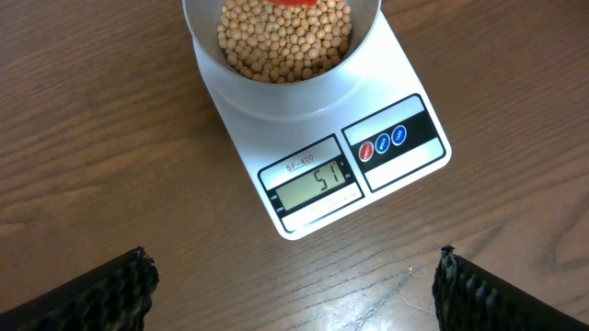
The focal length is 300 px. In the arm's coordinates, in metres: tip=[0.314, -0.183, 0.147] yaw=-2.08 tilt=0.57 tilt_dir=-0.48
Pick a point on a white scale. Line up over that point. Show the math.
White scale: pixel (368, 160)
Spot straight below the gripper: (299, 229)
Offset right in the image ~ 0.054 m
Offset up in the image ~ 0.054 m
Image right, in the arm's axes = (cos(yaw), sin(yaw)) = (cos(-2.08), sin(-2.08)) = (-0.487, -0.873)
Image up, in the arm's axes = (-sin(yaw), cos(yaw)) = (0.873, -0.487)
Move = offset right * image right + offset up * image up = 0.054 * (-0.487, -0.873) + 0.054 * (0.873, -0.487) = (0.021, -0.073) m
New position = tip + move = (0.314, -0.183) + (0.021, -0.073) = (0.335, -0.256) m
Length of the move = sqrt(0.021**2 + (-0.073)**2) = 0.076 m
Already lined up (within 0.02 m)? 0.076 >= 0.02, so no
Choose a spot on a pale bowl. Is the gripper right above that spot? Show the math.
Pale bowl: pixel (363, 38)
Spot straight below the gripper: (299, 229)
Offset right in the image ~ 0.039 m
Offset up in the image ~ 0.119 m
Image right, in the arm's axes = (cos(yaw), sin(yaw)) = (cos(-2.08), sin(-2.08)) = (-0.487, -0.873)
Image up, in the arm's axes = (-sin(yaw), cos(yaw)) = (0.873, -0.487)
Move = offset right * image right + offset up * image up = 0.039 * (-0.487, -0.873) + 0.119 * (0.873, -0.487) = (0.085, -0.092) m
New position = tip + move = (0.314, -0.183) + (0.085, -0.092) = (0.399, -0.275) m
Length of the move = sqrt(0.085**2 + (-0.092)**2) = 0.125 m
Lined up (within 0.02 m)? 0.125 >= 0.02, so no
